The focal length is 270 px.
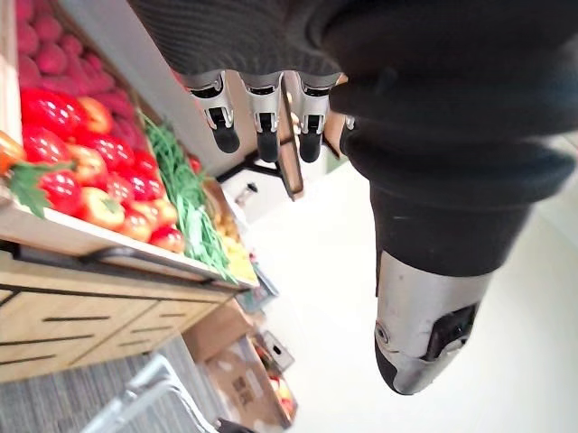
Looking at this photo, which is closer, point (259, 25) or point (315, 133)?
point (259, 25)

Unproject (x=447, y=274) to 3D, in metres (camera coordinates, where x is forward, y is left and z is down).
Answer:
(0.075, -0.041, 0.014)

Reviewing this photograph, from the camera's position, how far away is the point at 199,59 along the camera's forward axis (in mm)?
86

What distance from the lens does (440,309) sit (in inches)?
3.24

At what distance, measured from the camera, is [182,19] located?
0.227 feet

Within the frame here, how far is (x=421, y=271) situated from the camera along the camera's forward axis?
7.8 cm

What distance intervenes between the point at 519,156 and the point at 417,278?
0.039 m

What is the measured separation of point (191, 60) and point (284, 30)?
0.036 metres

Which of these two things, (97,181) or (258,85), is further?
(97,181)

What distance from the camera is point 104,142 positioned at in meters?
0.526

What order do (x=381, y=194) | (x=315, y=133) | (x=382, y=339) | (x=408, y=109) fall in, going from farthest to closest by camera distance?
(x=315, y=133) → (x=382, y=339) → (x=381, y=194) → (x=408, y=109)

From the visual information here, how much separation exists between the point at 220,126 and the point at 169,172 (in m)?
0.702

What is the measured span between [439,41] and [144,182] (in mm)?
656

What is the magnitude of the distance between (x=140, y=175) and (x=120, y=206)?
12.7 centimetres

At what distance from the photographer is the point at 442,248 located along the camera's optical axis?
7.2 cm

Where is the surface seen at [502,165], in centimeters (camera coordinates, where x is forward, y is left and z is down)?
(5.7, -4.3, -1.2)

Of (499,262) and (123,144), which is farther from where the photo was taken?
(123,144)

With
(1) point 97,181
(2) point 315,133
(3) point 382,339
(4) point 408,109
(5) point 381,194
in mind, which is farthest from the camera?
(1) point 97,181

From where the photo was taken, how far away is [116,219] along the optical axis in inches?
18.49

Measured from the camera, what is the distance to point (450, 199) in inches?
2.41

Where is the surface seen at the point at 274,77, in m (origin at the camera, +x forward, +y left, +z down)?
(0.123, 0.010, -0.067)

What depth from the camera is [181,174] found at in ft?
2.664

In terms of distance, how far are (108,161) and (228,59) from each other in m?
0.565
